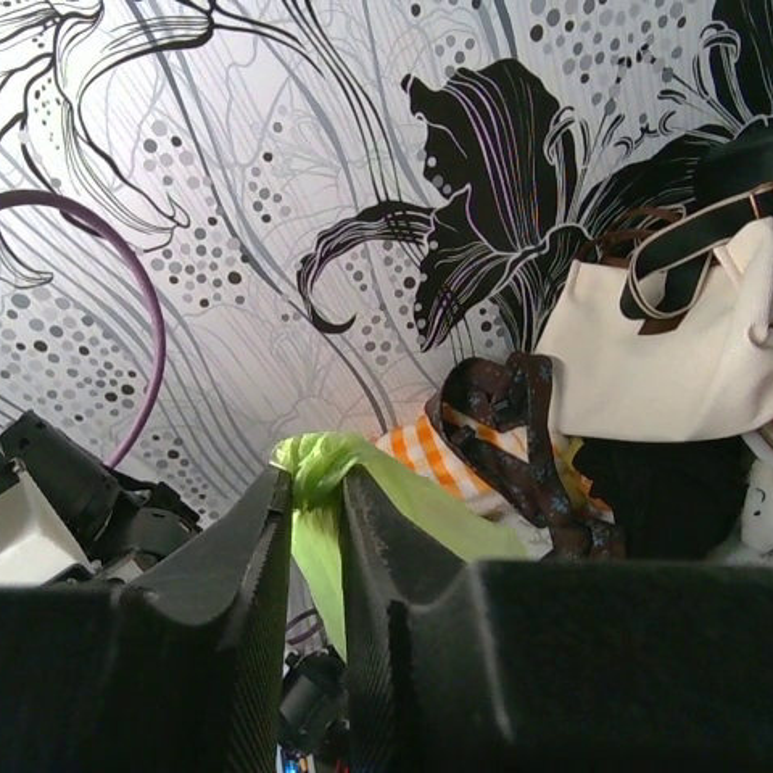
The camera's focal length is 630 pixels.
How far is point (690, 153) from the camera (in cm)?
72.5
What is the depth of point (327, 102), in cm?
61.6
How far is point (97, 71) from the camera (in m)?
0.563
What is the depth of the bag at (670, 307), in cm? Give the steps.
Actual span ≈ 21.7 cm
Edge pixels: (666, 439), (673, 224)
Span in pixels = √((673 - 666)² + (439 - 224)²) = 215 px
Depth = focal length · actual span / span in pixels = 630 · 21.7 / 215 = 63.6 cm
